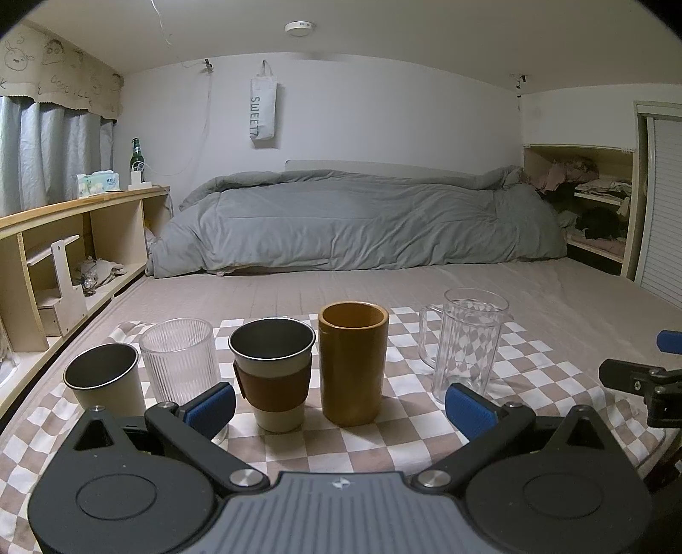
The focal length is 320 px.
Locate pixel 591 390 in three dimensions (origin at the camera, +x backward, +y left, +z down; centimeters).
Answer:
(-34.8, -36.6, 11.8)

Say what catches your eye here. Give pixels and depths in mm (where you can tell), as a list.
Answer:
- grey duvet (354,222): 1151 mm
- beige mattress (553,299): 866 mm
- brown bamboo cup (352,361): 299 mm
- brown sleeve (273,376): 275 mm
- checkered cloth (383,442): 303 mm
- small steel cup (107,380)

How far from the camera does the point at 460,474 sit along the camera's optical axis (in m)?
0.063

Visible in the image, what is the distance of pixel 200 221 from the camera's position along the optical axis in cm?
102.0

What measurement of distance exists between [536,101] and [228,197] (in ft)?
5.756

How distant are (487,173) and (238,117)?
4.317ft

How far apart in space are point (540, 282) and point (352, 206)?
783 millimetres

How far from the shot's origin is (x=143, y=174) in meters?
1.188

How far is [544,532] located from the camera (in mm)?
38

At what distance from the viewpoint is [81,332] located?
0.559 metres

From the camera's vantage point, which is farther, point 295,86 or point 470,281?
point 295,86

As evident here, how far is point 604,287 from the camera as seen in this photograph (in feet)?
3.121

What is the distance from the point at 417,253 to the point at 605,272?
3.312ft

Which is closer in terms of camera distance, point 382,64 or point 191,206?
point 191,206

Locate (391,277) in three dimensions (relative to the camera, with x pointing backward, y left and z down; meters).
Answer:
(-1.072, -0.173, -0.112)

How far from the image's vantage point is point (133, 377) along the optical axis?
237 millimetres

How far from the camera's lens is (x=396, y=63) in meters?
1.223

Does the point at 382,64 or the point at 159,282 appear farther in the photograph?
the point at 382,64
